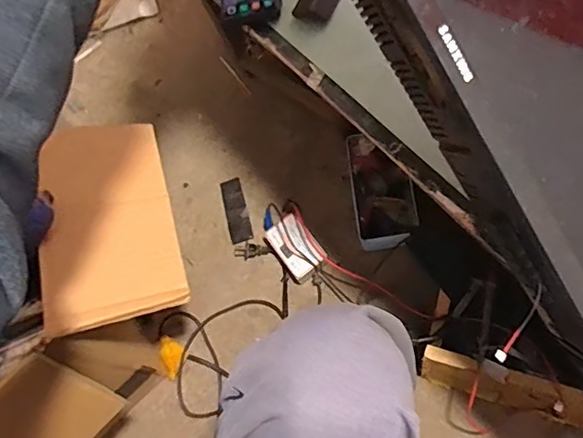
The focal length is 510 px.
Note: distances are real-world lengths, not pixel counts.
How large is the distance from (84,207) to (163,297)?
0.136 meters

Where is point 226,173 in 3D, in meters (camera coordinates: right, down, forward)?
(-0.106, -0.083, 0.910)

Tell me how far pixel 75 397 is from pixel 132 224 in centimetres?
17.7

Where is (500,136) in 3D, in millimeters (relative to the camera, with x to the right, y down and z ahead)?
(130, -51, 299)

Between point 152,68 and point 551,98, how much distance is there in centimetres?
86.6

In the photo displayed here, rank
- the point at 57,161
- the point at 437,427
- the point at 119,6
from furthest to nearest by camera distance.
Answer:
the point at 119,6 → the point at 437,427 → the point at 57,161

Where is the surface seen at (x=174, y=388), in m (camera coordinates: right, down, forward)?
(-0.158, 0.233, 0.808)

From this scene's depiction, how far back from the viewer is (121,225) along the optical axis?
2.032 feet

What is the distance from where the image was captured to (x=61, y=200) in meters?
0.603

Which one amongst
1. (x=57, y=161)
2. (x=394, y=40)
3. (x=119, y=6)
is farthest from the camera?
(x=119, y=6)

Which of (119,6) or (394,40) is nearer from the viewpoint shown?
(394,40)

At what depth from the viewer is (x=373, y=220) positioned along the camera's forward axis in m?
0.800

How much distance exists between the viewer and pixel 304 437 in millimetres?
294

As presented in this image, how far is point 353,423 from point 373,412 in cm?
1.2

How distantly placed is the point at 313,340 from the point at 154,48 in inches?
34.85

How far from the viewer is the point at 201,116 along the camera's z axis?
0.957 meters

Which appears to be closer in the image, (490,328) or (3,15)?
(3,15)

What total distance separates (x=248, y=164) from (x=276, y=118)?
0.093m

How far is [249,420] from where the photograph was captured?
0.330 meters

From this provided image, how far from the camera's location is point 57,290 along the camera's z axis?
57.1 cm

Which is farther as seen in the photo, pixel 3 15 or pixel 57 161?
pixel 57 161

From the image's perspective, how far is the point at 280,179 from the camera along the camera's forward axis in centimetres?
88.7

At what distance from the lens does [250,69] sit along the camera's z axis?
3.059ft
